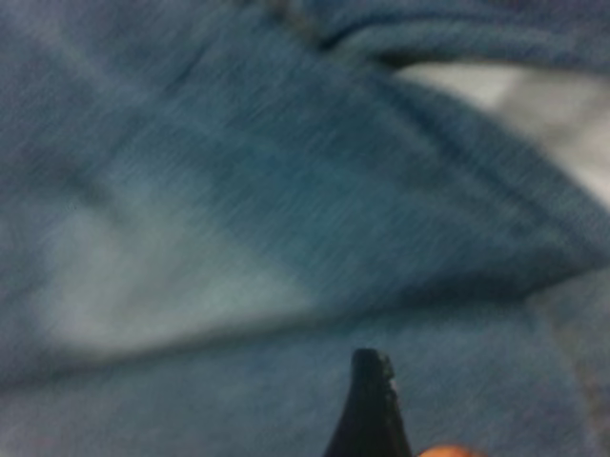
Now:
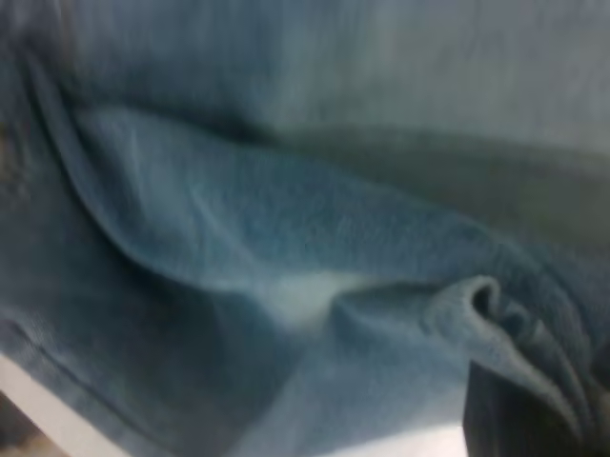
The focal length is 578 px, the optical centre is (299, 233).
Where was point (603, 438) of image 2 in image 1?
on the gripper
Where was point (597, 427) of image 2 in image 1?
on the gripper
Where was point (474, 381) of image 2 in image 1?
on the gripper
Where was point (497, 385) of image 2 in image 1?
on the gripper
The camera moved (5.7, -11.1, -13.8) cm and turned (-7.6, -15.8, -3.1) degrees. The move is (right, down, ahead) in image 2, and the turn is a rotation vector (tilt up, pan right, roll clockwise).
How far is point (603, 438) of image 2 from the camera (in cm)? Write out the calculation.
In image 1: it moves with the camera, so can't triangulate
Depth by eye ≈ 10.6 cm
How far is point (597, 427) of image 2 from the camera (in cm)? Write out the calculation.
In image 1: it moves with the camera, so can't triangulate
Depth by eye ≈ 10.8 cm
